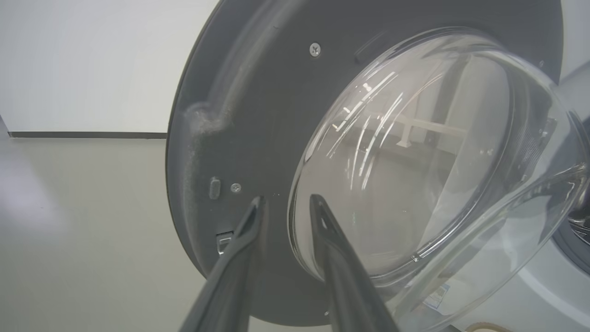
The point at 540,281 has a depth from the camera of 0.372 m.
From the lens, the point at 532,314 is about 0.396 m away.
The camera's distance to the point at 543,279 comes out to 0.369 m.
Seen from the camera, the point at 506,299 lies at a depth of 0.423 m.
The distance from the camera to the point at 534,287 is 0.381 m.
